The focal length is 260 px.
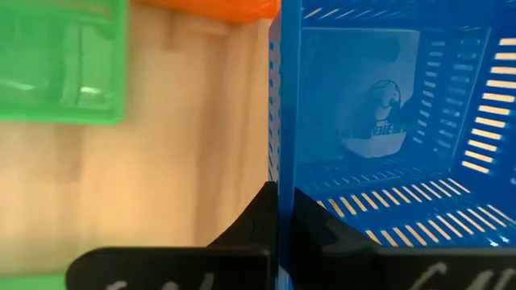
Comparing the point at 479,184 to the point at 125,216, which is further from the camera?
the point at 125,216

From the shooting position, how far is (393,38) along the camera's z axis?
0.641ft

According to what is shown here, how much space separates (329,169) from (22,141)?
0.895 feet

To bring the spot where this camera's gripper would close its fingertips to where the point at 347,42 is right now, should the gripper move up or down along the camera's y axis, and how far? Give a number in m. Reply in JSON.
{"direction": "up", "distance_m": 0.093}

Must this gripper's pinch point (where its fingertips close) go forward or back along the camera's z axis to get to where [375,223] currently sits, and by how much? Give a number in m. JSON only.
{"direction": "forward", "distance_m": 0.076}

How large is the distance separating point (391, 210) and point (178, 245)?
0.221 m

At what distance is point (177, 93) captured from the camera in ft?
0.918

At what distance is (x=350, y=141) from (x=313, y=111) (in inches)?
1.69

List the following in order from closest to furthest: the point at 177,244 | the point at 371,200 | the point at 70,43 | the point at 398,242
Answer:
the point at 398,242
the point at 371,200
the point at 70,43
the point at 177,244

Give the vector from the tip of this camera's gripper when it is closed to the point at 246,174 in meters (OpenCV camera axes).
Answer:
(-0.023, 0.014, 0.205)

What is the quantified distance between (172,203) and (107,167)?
0.074 metres

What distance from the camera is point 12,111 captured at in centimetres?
23.2

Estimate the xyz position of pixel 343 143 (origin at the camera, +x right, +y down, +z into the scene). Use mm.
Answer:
(69, -3, 208)

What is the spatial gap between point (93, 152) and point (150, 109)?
6.8cm

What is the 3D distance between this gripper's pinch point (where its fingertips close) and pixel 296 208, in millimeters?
28

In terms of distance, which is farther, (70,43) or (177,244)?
(177,244)

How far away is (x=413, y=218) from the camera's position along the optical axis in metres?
0.188

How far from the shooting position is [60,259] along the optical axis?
25.3 centimetres

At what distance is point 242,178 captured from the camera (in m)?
0.312

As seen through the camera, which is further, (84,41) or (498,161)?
(84,41)

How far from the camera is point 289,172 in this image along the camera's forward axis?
0.085m

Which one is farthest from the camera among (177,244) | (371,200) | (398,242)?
(177,244)

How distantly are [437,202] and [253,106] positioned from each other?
0.202 m

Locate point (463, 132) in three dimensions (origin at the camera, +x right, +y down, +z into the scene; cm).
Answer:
(17.7, -1.3, 22.2)

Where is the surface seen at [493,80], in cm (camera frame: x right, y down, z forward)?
(18.6, -5.2, 20.5)

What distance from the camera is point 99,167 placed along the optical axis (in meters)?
0.259

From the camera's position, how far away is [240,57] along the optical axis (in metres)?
0.300
